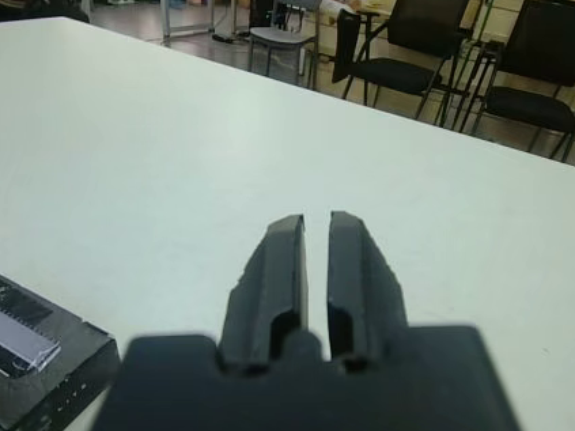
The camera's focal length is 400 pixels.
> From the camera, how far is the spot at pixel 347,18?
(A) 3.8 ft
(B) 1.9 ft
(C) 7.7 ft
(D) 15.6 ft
C
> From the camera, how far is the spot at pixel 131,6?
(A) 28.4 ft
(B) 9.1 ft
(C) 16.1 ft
C
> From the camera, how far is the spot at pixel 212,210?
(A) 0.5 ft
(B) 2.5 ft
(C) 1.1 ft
C
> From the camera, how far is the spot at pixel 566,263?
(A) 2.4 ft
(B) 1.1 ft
B
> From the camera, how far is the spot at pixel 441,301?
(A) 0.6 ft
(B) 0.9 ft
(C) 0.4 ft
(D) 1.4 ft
B
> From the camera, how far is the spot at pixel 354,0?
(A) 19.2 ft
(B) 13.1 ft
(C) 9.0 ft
C
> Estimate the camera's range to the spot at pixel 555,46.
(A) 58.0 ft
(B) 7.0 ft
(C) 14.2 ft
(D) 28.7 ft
B
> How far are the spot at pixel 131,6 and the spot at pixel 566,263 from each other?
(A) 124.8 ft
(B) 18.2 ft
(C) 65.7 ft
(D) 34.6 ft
B
